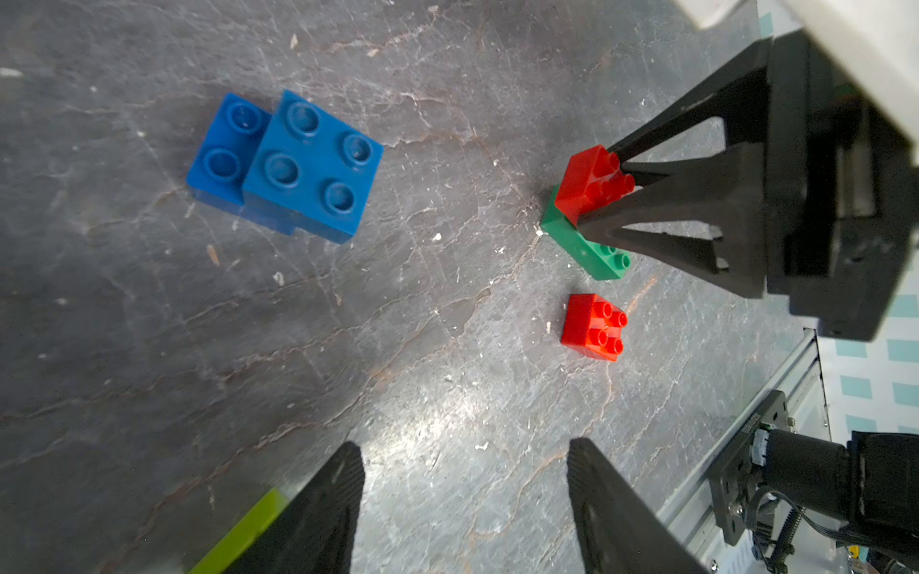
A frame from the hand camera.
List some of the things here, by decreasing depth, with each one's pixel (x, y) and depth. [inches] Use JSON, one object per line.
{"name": "lime green toy brick", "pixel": [263, 513], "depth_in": 4.5}
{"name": "blue toy brick", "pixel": [310, 169], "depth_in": 3.8}
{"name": "blue toy brick", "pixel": [216, 175], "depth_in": 3.7}

